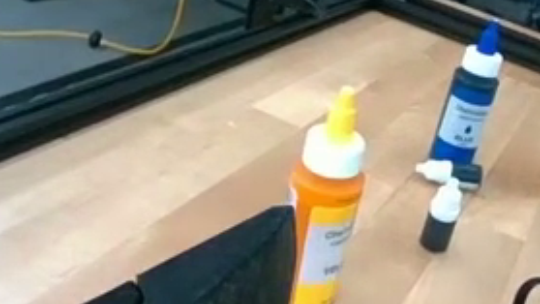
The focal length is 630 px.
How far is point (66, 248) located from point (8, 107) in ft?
0.395

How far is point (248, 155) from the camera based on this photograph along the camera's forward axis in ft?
1.500

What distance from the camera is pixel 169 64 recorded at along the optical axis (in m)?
0.520

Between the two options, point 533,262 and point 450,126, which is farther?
point 450,126

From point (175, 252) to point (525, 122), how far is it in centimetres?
38.7

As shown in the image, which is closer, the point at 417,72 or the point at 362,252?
the point at 362,252

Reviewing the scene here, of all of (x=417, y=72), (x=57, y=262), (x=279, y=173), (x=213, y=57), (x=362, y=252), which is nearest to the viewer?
(x=57, y=262)

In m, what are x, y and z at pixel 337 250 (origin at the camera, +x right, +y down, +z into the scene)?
(0.035, 0.049, 0.315)

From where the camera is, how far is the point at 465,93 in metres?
0.432

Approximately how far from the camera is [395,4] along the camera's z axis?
803 millimetres

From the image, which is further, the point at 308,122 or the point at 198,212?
the point at 308,122

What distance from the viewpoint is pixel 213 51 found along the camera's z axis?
0.564m

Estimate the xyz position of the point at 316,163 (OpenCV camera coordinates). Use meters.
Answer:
(0.022, 0.005, 0.294)

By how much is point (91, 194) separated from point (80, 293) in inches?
3.17

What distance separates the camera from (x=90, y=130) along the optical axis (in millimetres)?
452

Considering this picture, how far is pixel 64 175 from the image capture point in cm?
40.6

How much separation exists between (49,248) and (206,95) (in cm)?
20.6

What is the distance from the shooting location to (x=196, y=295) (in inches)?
3.13

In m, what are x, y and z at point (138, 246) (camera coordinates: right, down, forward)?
(-0.067, 0.050, 0.360)

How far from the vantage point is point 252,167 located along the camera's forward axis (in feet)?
1.463

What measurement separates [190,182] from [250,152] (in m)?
0.060

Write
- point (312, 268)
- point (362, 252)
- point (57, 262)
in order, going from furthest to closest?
point (362, 252) > point (57, 262) > point (312, 268)

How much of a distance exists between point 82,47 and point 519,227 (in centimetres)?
228.1
